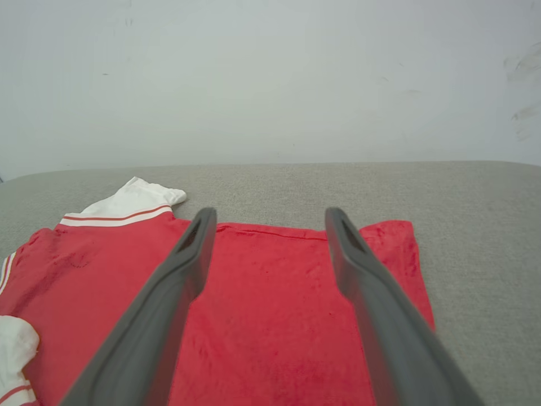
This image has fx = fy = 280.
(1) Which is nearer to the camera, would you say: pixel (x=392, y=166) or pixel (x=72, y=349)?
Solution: Pixel (x=72, y=349) is closer to the camera.
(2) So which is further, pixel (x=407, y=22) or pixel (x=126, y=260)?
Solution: That's pixel (x=407, y=22).
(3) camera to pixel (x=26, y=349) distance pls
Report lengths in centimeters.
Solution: About 21.9cm from the camera.
